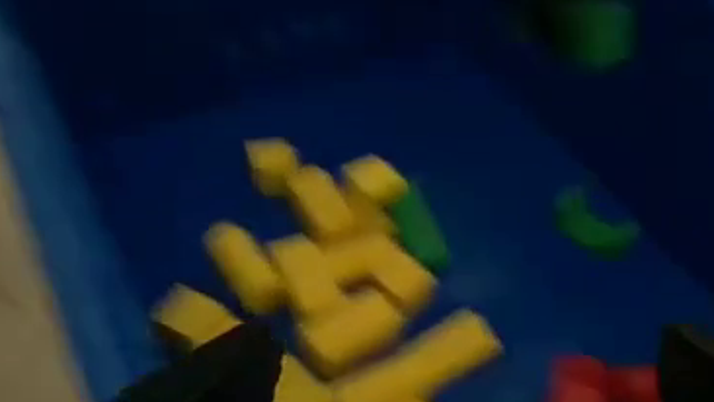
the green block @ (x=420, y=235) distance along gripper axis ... 36.3 cm
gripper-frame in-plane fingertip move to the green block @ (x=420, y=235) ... 0.4 cm right, 11.2 cm down
